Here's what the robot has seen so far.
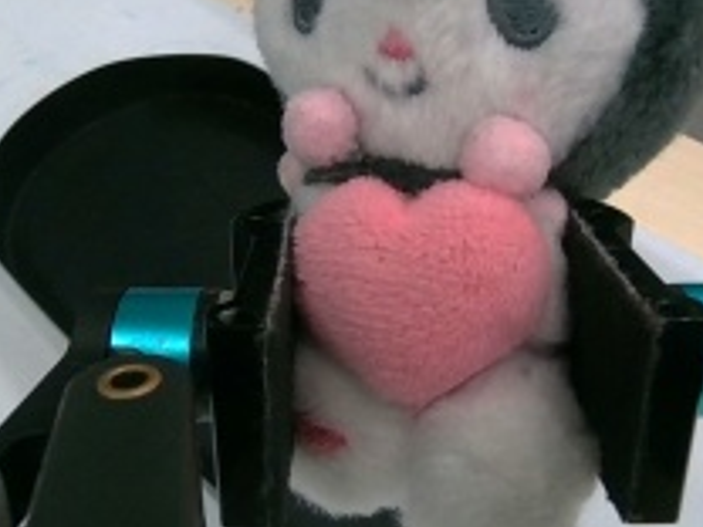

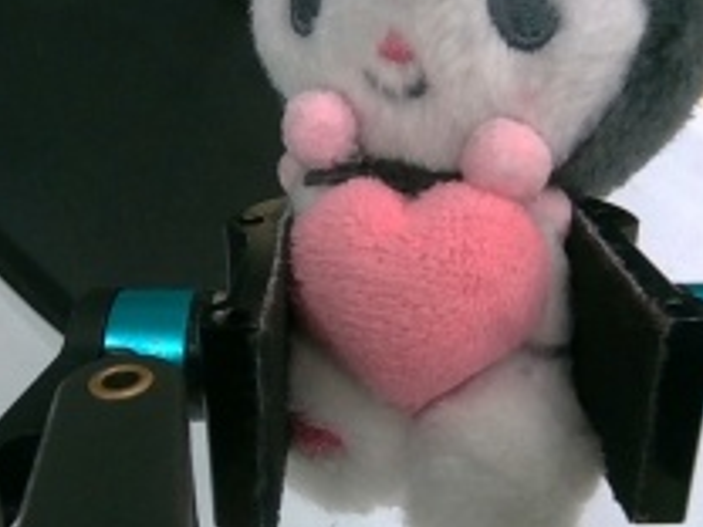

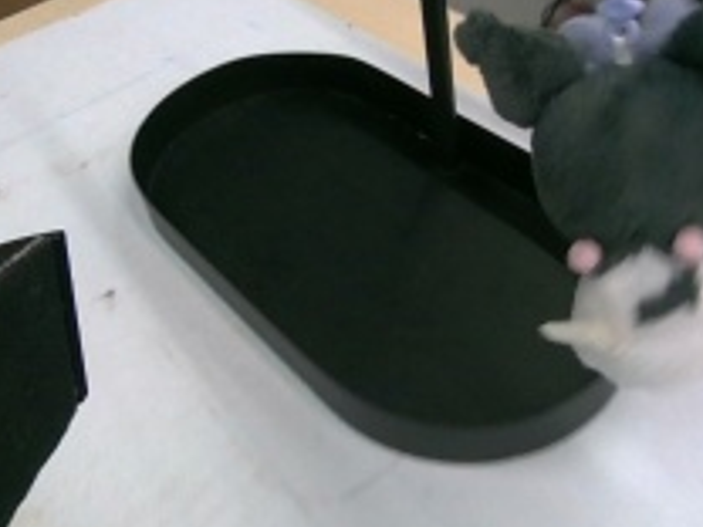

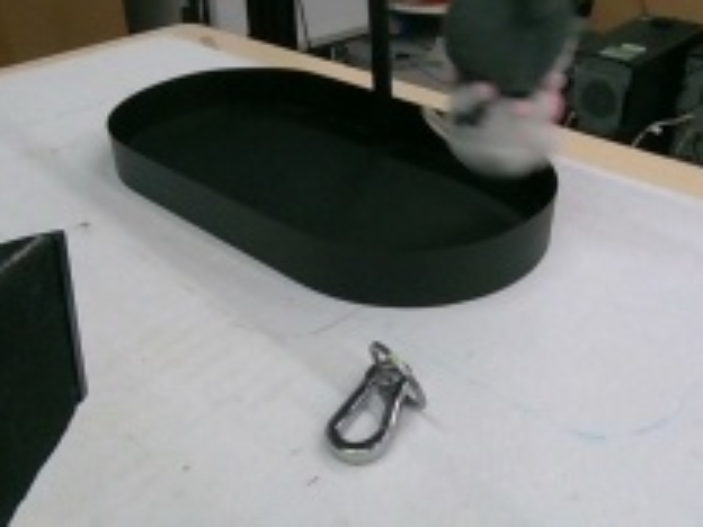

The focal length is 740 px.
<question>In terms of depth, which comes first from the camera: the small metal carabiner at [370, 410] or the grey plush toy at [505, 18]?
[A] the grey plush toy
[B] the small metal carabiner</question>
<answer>[B]</answer>
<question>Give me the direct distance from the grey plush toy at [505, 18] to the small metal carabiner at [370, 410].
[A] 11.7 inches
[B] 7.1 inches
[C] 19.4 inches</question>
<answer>[B]</answer>
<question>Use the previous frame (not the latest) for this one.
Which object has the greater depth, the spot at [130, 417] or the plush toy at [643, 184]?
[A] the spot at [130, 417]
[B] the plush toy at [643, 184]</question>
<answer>[A]</answer>
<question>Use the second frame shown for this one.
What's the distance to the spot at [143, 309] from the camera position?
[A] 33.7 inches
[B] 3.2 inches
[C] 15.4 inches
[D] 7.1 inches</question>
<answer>[B]</answer>
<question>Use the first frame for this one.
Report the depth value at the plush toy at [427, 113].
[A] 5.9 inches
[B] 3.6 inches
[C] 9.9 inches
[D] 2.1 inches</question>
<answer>[B]</answer>
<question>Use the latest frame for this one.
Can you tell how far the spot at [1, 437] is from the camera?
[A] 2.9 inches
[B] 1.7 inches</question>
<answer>[A]</answer>
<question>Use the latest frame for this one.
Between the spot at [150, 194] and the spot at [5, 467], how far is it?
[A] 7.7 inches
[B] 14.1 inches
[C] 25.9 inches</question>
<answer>[B]</answer>
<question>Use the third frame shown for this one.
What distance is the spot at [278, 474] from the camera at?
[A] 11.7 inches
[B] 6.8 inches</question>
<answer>[A]</answer>
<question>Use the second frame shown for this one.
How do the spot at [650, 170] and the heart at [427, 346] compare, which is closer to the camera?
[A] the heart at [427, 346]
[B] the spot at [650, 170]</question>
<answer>[A]</answer>
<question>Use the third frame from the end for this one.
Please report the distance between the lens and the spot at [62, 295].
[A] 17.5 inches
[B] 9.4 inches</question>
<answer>[B]</answer>
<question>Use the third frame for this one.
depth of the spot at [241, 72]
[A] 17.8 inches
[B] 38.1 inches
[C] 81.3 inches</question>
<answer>[A]</answer>
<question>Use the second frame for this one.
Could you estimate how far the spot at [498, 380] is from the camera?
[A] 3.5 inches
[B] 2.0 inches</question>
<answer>[A]</answer>
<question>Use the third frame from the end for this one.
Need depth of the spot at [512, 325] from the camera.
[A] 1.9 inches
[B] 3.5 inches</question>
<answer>[B]</answer>
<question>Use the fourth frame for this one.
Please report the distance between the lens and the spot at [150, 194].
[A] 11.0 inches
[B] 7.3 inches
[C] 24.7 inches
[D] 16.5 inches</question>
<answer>[D]</answer>
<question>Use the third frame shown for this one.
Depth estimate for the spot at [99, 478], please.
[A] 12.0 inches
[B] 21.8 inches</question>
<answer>[A]</answer>
